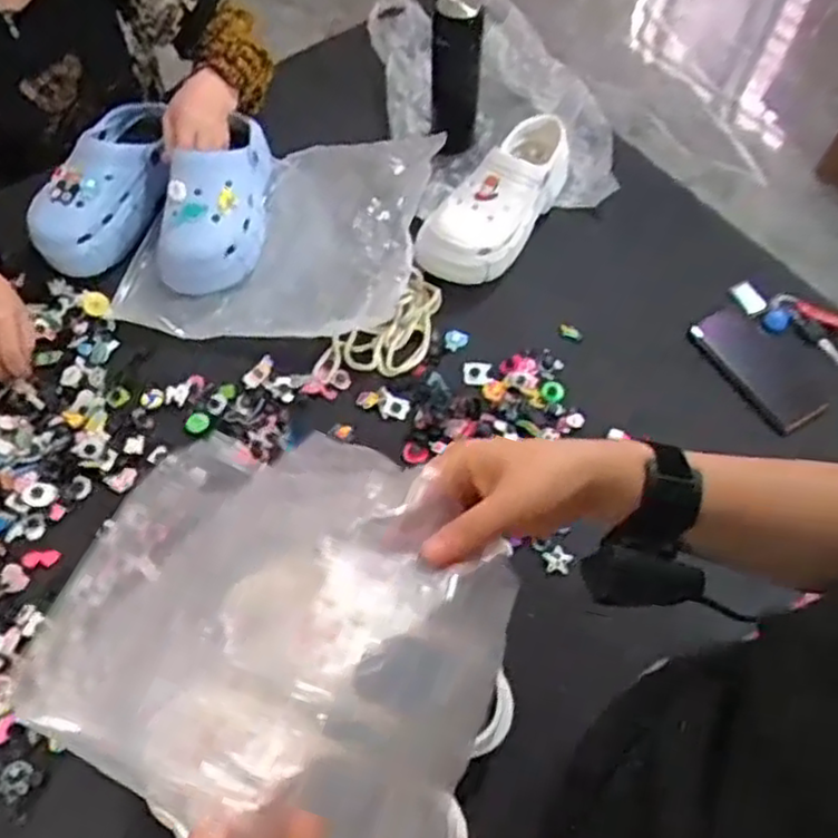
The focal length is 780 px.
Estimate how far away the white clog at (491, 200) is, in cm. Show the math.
Edge pixels: (562, 123), (423, 271)
Physical span ≈ 24.9 cm
Apparent span = √((562 − 423)² + (271 − 123)²) = 203 px
Depth = focal length × physical span ÷ apparent span = 780 × 24.9 ÷ 203 = 95.7 cm
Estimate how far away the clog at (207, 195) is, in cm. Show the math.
Edge pixels: (237, 116), (215, 293)
Physical span ≈ 21.5 cm
Apparent span = √((237 − 215)² + (293 − 116)²) = 178 px
Depth = focal length × physical span ÷ apparent span = 780 × 21.5 ÷ 178 = 94.2 cm
